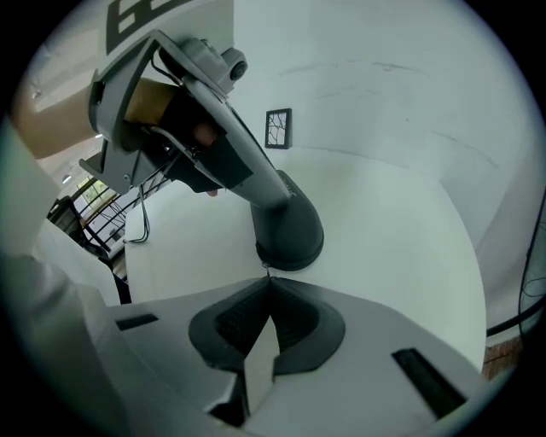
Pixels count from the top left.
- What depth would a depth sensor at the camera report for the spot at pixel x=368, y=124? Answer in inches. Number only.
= 10.8
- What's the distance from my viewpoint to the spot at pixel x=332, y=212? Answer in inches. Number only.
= 7.5
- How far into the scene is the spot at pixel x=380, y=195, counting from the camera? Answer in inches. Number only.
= 7.9
